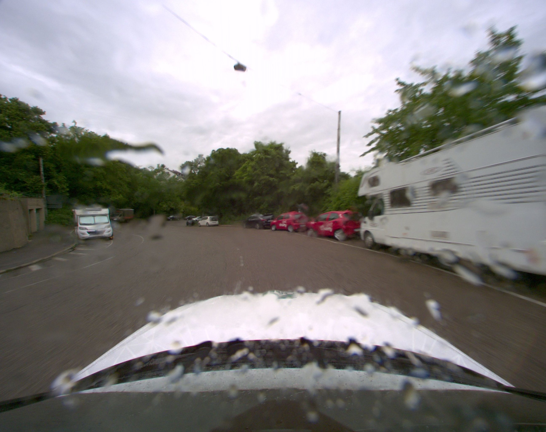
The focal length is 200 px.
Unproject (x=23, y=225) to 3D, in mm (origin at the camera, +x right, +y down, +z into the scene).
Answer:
(-18255, 769, 14719)

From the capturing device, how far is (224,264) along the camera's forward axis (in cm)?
662

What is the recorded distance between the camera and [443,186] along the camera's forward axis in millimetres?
4771

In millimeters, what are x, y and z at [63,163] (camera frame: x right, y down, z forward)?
(-35482, -8451, 33927)

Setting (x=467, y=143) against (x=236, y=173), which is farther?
(x=236, y=173)

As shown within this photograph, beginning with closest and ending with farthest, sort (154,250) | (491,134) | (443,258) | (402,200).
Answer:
(491,134)
(443,258)
(402,200)
(154,250)

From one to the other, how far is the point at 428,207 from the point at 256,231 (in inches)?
546

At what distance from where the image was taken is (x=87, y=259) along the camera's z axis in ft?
28.8

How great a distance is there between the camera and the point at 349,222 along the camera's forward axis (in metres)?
10.3

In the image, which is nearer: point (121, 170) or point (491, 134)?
point (491, 134)

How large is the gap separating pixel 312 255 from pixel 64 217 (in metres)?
40.3

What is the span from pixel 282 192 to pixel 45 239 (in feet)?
72.2

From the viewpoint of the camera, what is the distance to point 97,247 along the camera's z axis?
12.7 metres

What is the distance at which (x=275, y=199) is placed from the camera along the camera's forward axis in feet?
84.6

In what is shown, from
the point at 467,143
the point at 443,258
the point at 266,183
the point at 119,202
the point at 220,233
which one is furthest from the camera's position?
the point at 119,202

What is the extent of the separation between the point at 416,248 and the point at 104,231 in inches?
801

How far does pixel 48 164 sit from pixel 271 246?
4045cm

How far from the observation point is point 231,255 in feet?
26.8

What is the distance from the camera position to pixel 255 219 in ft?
64.5

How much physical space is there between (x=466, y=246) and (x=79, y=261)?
13.2 meters

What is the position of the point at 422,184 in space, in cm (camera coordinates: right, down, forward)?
(376, -76, 527)

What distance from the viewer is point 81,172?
37.0m

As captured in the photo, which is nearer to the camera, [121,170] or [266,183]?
[266,183]
